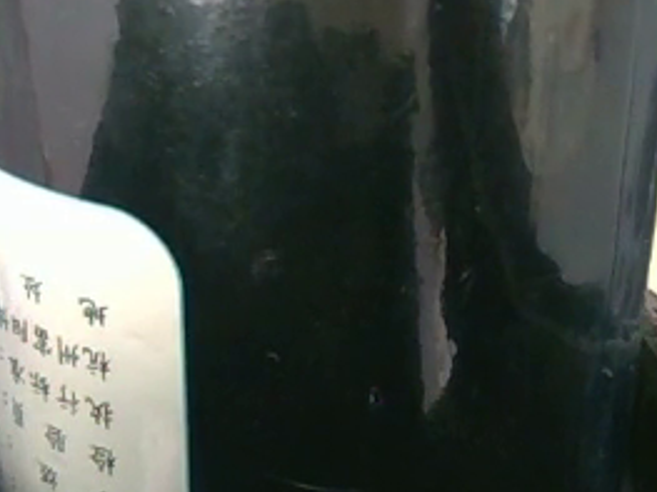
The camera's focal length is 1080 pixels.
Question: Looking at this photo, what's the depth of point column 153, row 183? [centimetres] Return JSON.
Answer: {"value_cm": 7.4}

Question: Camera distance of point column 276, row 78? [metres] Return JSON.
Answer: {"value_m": 0.069}

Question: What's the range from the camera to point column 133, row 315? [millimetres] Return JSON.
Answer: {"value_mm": 79}

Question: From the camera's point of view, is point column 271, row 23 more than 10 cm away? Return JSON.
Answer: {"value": false}

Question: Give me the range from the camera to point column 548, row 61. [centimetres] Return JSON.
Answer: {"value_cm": 7.2}

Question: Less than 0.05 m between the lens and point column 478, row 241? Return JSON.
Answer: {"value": false}

